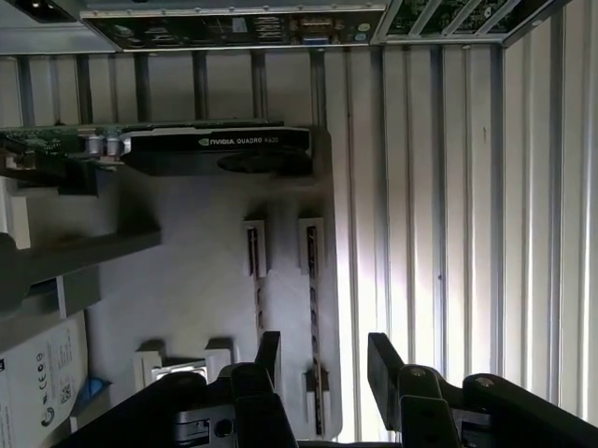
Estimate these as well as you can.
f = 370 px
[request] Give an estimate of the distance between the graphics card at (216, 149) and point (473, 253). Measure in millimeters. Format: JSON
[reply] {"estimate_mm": 186}
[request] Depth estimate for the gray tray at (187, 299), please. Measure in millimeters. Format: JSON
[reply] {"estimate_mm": 248}
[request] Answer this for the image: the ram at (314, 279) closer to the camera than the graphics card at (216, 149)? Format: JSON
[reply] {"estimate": false}
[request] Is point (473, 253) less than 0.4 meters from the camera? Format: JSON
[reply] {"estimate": true}
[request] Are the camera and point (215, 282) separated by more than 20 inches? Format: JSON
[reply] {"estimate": false}
